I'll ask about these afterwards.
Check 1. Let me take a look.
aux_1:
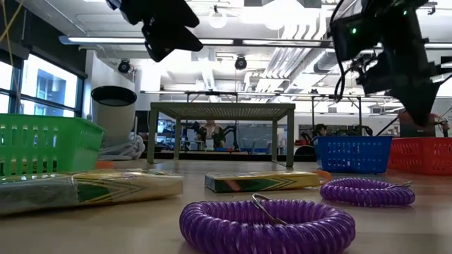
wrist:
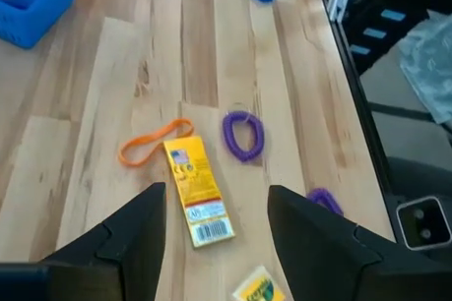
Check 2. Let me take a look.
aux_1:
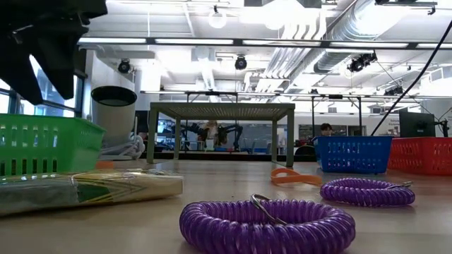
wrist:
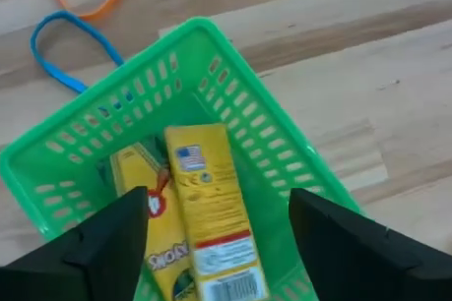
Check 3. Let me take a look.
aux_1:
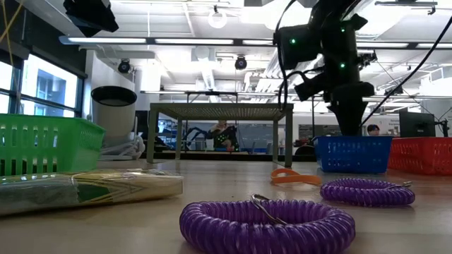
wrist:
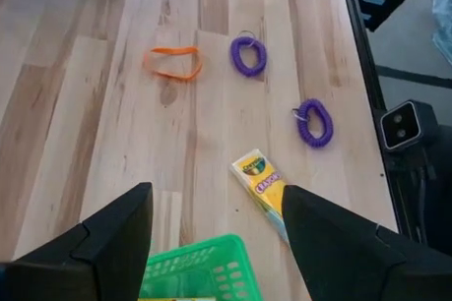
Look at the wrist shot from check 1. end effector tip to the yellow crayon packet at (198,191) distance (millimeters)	165
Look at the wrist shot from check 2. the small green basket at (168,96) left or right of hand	left
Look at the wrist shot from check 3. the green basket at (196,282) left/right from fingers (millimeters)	4 to the left
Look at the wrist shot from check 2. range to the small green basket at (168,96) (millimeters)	184
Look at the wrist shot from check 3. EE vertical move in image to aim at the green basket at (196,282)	down
